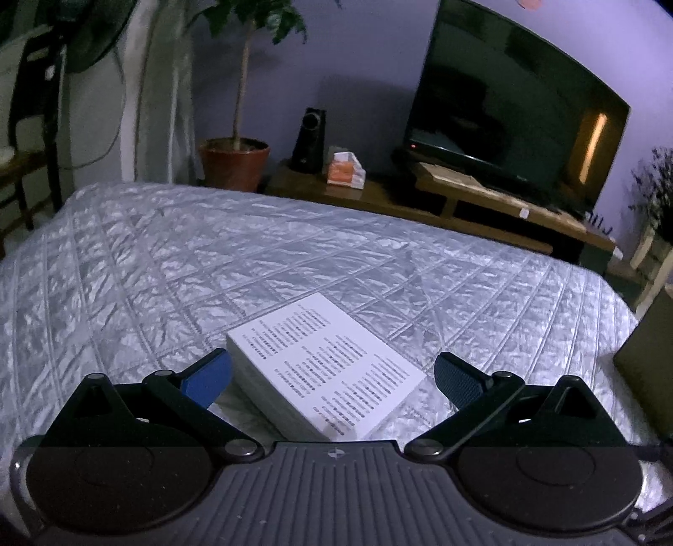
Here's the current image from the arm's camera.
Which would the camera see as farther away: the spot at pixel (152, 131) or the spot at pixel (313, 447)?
the spot at pixel (152, 131)

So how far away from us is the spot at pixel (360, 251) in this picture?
approx. 0.482 m

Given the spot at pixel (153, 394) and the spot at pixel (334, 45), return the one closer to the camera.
the spot at pixel (153, 394)

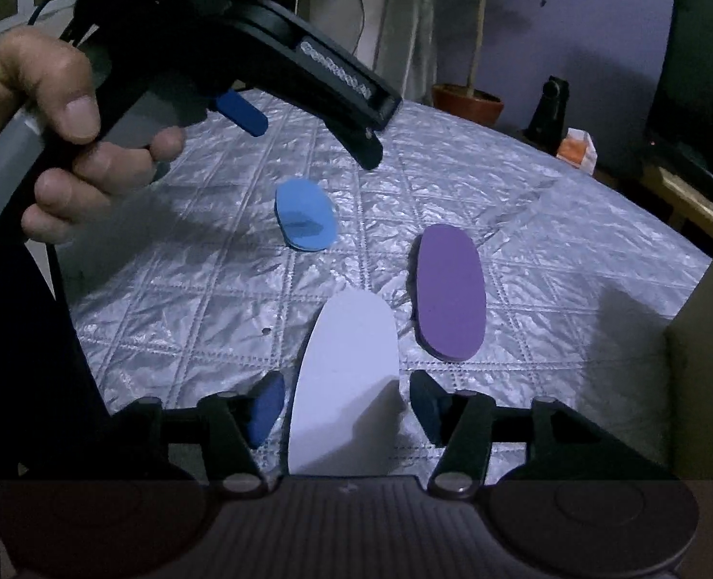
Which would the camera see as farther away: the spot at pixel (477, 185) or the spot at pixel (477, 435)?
the spot at pixel (477, 185)

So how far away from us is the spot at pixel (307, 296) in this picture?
approx. 0.229 m

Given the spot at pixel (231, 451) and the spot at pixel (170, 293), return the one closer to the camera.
the spot at pixel (231, 451)

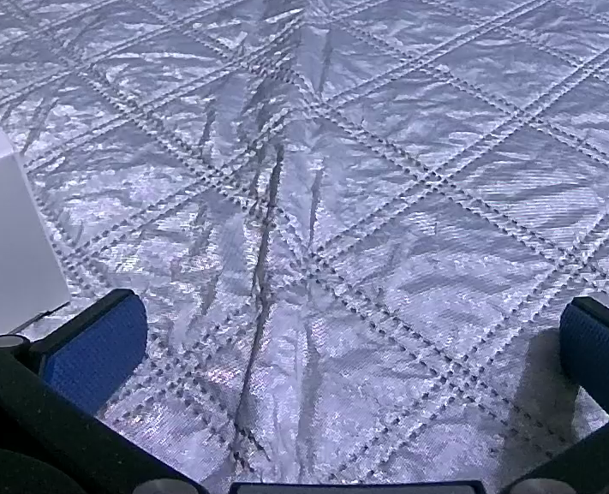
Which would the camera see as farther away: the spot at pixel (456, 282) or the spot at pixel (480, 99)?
the spot at pixel (480, 99)

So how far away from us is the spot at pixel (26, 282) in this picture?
approx. 0.154 m

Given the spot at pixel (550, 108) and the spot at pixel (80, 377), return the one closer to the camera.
the spot at pixel (80, 377)

